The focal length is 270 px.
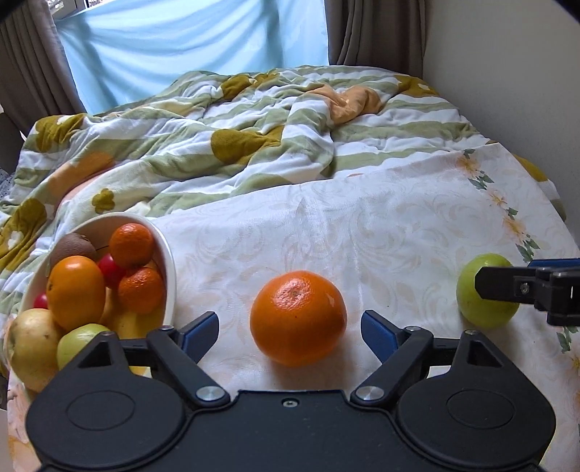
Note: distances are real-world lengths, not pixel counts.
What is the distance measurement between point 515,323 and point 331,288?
160mm

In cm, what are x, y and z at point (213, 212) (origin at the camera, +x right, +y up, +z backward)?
(-7.3, 4.0, -25.0)

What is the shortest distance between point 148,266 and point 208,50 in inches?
49.81

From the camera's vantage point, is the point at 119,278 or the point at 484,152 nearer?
the point at 119,278

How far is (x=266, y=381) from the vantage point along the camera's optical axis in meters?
0.154

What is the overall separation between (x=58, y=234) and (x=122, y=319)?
0.551m

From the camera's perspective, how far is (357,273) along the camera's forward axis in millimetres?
190

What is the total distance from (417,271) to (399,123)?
604 millimetres

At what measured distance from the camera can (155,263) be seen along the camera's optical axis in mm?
183

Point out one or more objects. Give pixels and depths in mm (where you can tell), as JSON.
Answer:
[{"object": "blue curtain", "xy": [189, 40], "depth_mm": 889}, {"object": "wall", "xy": [508, 73]}, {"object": "white floral tablecloth", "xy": [363, 232], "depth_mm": 210}, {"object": "large orange", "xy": [298, 317], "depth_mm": 132}, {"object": "white bowl", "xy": [170, 265], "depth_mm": 169}, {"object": "rumpled green-striped blanket", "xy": [225, 145], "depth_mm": 544}]

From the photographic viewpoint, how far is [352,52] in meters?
0.940

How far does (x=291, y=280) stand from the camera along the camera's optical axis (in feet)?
0.480

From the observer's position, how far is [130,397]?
5.2cm

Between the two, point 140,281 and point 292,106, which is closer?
point 140,281

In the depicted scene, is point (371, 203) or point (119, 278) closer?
point (119, 278)

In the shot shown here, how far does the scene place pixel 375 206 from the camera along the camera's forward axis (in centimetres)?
22.7

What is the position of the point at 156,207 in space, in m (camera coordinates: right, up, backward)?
(-0.282, 0.099, -0.518)

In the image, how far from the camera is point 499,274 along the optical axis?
122 millimetres
